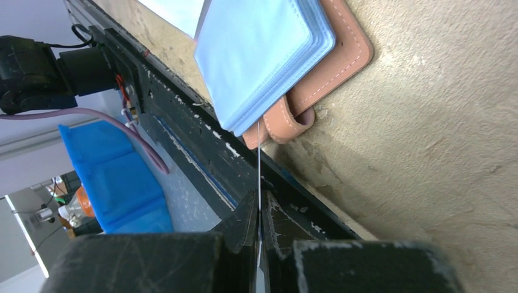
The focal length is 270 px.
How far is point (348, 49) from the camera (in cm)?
9.8
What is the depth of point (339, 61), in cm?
10.3
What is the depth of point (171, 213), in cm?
51.8
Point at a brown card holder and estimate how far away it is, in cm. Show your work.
Position in the image: (286, 120)
Endpoints: (280, 143), (353, 16)
Apparent size = √((353 - 280)² + (143 - 16)²) = 146 px
Real size ≈ 6.7 cm
Depth = focal length · real size / apparent size = 270 · 6.7 / 146 = 12.4 cm
